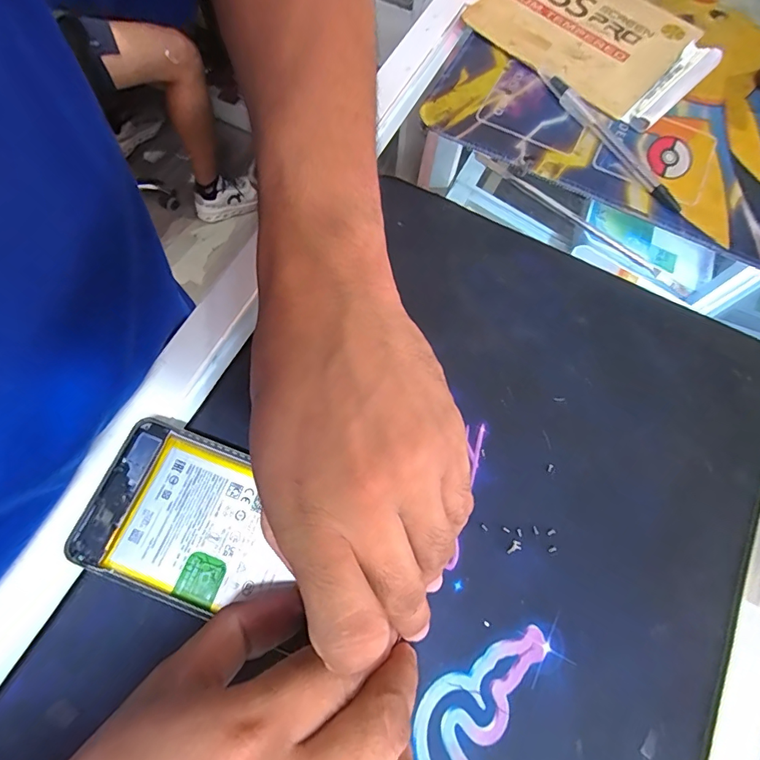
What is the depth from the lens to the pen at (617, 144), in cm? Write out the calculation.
Edges: (541, 72), (681, 214)
Real size parallel to the image plane ~ 14.3 cm
Apparent size = sqrt((681 - 541)**2 + (214 - 72)**2) = 199 px
Focal length ~ 430 px
Distance = focal length * real size / apparent size = 430 * 14.3 / 199 = 30.9 cm
